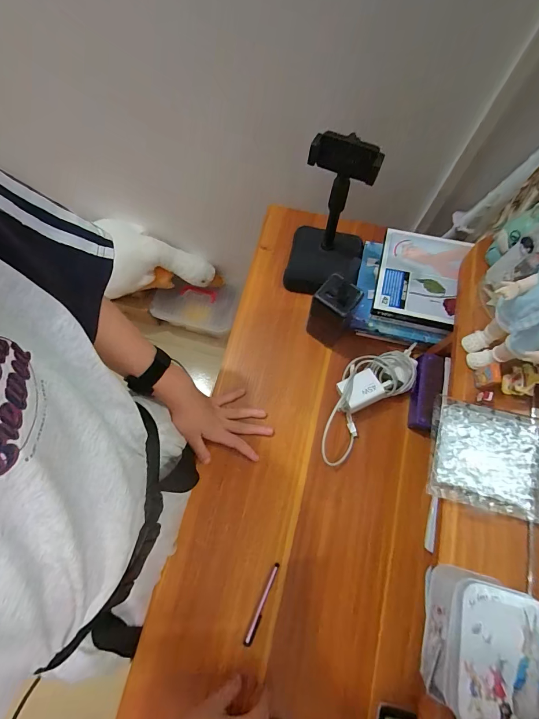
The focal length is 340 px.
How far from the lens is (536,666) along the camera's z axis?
11.38 inches

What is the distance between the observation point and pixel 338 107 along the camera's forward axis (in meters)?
0.338

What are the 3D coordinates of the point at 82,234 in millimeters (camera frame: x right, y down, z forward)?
(-166, -111, 302)

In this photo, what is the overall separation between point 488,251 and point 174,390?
459mm

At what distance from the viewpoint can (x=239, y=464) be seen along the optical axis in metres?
0.500

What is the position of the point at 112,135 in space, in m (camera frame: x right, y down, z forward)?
(-0.256, -0.366, 0.554)

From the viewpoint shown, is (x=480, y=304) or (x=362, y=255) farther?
(x=362, y=255)

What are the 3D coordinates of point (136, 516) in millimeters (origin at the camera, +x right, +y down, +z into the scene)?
(-122, 144, 312)

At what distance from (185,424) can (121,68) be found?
0.424 meters

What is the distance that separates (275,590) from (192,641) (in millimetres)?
120

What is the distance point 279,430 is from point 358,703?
347 mm

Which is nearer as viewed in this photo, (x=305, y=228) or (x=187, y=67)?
(x=187, y=67)

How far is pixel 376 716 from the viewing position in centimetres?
41.7

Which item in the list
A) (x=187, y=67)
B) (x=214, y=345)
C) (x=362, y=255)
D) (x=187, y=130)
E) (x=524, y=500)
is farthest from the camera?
(x=214, y=345)

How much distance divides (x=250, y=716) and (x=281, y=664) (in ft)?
0.266

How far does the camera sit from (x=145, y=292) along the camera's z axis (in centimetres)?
118.4

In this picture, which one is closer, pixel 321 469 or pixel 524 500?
pixel 524 500

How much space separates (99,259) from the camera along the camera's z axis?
316 millimetres

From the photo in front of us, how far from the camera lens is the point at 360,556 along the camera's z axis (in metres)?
0.472

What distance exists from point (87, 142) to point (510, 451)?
80.1cm

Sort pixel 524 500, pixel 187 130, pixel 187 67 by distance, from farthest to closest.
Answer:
1. pixel 187 130
2. pixel 524 500
3. pixel 187 67

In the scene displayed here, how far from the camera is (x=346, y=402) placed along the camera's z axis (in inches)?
19.31

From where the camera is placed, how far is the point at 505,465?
37.0 cm
